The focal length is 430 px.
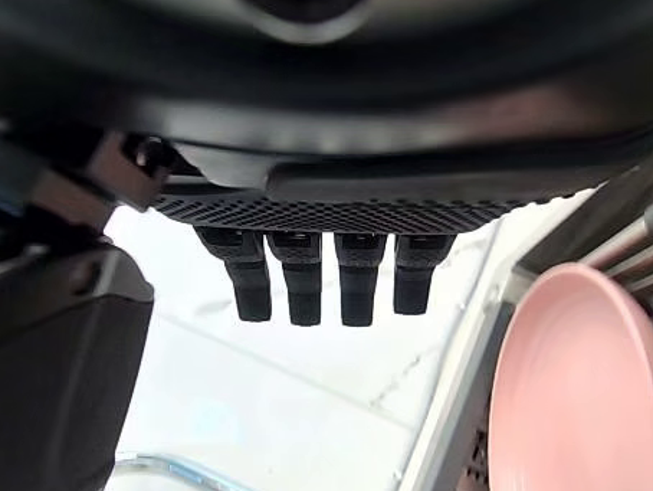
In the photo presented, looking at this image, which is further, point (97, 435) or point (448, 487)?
point (448, 487)

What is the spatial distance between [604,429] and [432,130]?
0.26 m

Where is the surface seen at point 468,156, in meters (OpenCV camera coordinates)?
(0.020, -0.012, 0.061)

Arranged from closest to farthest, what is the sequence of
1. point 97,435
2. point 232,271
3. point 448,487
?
point 97,435 < point 232,271 < point 448,487

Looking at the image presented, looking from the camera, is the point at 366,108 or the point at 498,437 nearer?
the point at 366,108

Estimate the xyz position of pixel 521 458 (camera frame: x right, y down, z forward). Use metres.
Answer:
(0.136, 0.149, 0.287)

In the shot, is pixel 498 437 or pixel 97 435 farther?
pixel 498 437

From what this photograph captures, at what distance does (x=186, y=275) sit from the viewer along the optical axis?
0.57 meters

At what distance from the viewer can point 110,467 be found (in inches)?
2.79

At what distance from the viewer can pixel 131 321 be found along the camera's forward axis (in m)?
0.07

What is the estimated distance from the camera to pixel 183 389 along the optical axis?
0.53 m

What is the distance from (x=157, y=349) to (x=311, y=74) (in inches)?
22.06

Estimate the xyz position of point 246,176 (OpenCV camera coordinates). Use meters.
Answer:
(-0.012, -0.010, 0.066)

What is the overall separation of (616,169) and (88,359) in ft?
0.26

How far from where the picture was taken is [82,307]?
5.9cm

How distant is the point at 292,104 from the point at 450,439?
14.94 inches

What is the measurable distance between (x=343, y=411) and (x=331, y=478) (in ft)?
0.25

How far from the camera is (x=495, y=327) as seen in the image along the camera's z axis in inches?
15.22

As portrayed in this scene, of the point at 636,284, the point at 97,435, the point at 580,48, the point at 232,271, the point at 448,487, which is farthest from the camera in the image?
the point at 448,487

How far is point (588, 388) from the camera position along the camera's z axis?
25.1cm

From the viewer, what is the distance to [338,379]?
0.52 metres

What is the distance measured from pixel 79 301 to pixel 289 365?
0.49 m

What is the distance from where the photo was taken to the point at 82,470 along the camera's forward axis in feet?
0.21
